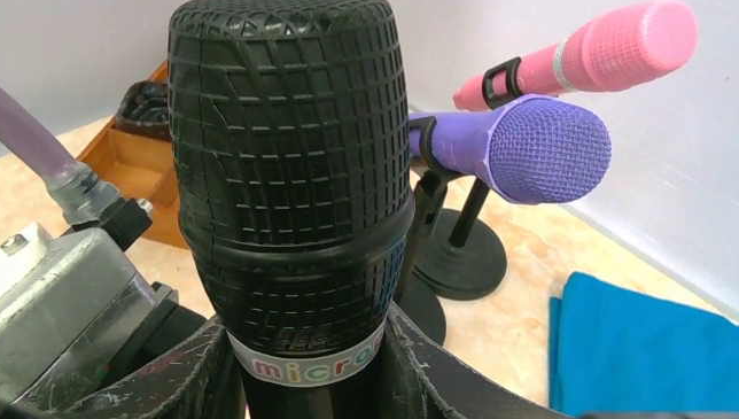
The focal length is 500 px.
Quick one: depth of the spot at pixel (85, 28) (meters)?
0.560
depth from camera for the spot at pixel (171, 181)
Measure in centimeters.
46.6
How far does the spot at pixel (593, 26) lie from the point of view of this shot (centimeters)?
30.2
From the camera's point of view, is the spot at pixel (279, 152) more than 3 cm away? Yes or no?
Yes
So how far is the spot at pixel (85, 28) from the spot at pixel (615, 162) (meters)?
0.630
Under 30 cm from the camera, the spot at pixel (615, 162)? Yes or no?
No
